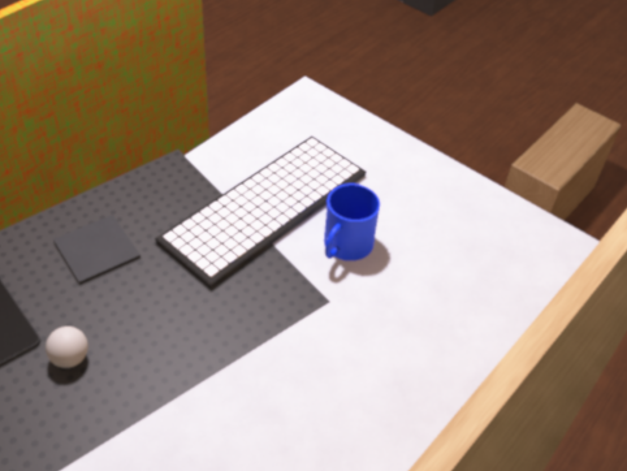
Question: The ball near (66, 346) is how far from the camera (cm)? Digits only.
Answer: 103

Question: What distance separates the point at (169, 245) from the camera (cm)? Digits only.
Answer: 120

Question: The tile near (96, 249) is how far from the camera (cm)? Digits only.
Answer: 120

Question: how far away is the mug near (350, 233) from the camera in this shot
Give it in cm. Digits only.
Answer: 117

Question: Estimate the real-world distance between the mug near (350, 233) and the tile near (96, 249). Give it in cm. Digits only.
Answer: 39

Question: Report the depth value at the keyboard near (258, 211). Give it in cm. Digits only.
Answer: 126

